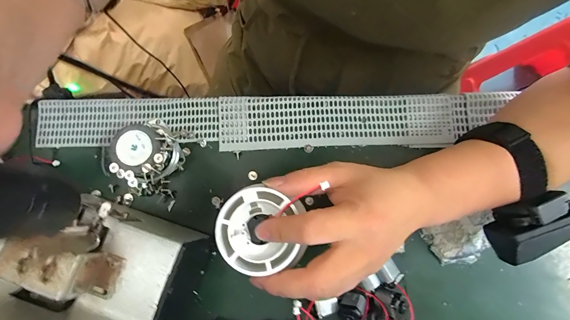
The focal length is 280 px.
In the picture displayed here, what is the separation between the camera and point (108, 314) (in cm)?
17.2

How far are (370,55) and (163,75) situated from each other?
69.9 centimetres

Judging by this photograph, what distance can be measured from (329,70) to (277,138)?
0.380 feet

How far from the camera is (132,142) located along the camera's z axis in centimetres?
24.6

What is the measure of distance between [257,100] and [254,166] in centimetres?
6.6

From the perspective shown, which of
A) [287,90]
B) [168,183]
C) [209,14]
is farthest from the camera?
[209,14]

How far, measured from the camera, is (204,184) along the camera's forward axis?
10.52 inches

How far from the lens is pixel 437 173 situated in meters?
0.199

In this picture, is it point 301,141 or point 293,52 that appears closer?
point 301,141

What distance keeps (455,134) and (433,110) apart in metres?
0.031

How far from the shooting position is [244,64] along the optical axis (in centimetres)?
40.8

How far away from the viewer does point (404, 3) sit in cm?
18.9

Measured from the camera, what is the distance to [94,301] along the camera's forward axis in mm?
172

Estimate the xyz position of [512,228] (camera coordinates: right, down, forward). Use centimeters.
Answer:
(16.9, 5.1, 20.9)

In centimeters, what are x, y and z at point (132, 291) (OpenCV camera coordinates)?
(-9.5, 8.3, 17.5)

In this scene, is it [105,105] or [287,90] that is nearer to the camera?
[105,105]

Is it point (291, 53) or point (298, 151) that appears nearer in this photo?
point (298, 151)

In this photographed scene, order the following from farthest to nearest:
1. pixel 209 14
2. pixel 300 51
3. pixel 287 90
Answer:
pixel 209 14 → pixel 287 90 → pixel 300 51

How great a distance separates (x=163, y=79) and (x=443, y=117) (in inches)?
30.83

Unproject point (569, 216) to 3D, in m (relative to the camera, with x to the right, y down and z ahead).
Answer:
(0.206, 0.041, 0.204)

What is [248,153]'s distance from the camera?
10.74 inches

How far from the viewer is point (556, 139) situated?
20.6 cm

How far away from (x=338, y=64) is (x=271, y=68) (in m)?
0.089
